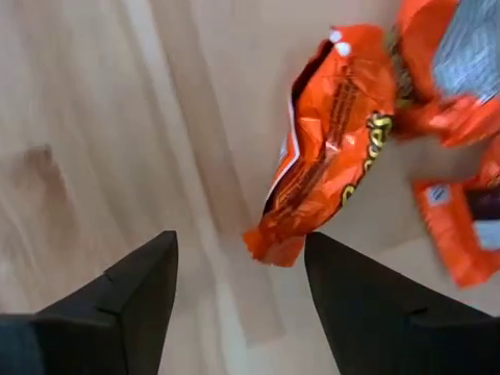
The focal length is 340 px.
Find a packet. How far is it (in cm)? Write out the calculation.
Location: (343, 89)
Opposite edges: (290, 266), (368, 25)
Size in the image = sqrt((368 - 290)**2 + (266 - 25)**2) = 253 px
True size ~ 7.6 cm
Distance from the camera = focal length * true size / size in the image = 340 * 7.6 / 253 = 10.2 cm
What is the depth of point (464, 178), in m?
0.132
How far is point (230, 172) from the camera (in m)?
0.118
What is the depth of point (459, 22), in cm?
9.6
